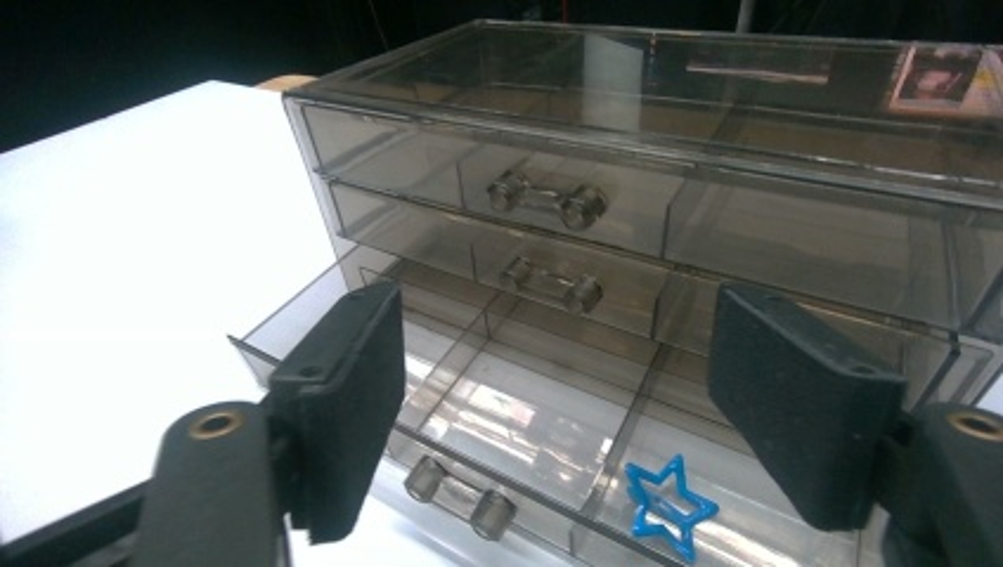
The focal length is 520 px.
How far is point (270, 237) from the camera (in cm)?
31.6
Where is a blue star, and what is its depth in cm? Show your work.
Location: (649, 502)
Edges: (637, 513), (715, 504)
Size in pixels = sqrt((715 - 637)^2 + (513 - 504)^2) = 79 px
True size ≈ 2.4 cm
Depth = focal length * true size / size in pixels = 520 * 2.4 / 79 = 15.8 cm
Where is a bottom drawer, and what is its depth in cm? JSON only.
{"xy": [552, 398], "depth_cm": 20.1}
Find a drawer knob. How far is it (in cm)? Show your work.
Location: (580, 206)
Edges: (488, 189), (604, 211)
Size in pixels = sqrt((604 - 488)^2 + (211 - 189)^2) = 118 px
True size ≈ 3.6 cm
Depth = focal length * true size / size in pixels = 520 * 3.6 / 118 = 15.9 cm
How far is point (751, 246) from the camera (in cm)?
13.5
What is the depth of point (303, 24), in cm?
122.6
